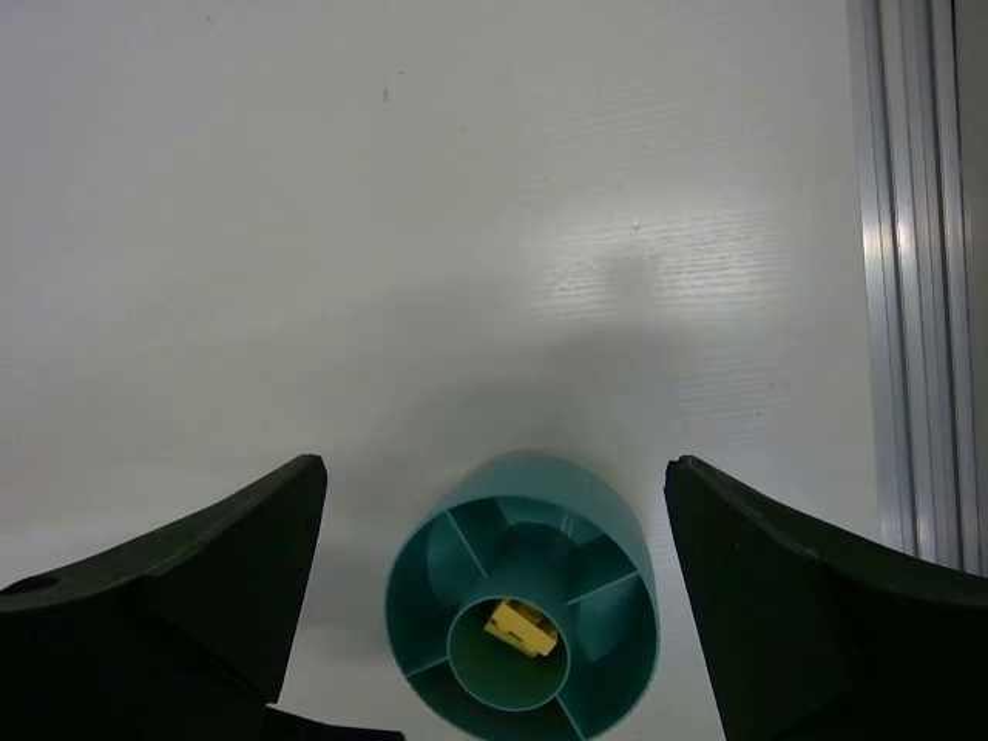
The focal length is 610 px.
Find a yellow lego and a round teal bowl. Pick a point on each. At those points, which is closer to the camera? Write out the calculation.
Yellow lego: pixel (516, 621), depth ~ 28.9 cm
Round teal bowl: pixel (533, 531), depth ~ 37.5 cm
Compare the depths: 28.9 < 37.5
Closer: yellow lego
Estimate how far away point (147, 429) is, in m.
0.456
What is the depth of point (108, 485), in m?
0.470
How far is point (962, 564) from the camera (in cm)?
37.3
